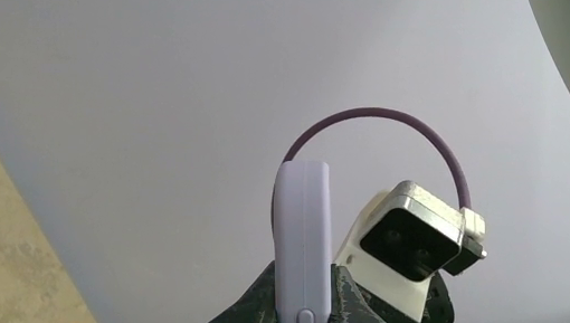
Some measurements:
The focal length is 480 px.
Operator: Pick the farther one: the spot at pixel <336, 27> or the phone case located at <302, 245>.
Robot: The spot at pixel <336, 27>.
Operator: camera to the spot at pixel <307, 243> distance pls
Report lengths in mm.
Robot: 107 millimeters.
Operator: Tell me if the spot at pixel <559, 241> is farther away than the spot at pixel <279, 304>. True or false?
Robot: True.
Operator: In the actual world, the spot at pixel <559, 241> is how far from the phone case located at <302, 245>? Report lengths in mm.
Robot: 861 millimeters.
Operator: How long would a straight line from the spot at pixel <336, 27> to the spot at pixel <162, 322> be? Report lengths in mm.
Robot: 580 millimeters.
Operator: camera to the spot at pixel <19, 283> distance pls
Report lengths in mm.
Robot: 680 millimeters.
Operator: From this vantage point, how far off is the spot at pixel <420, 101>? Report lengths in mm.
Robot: 811 millimeters.
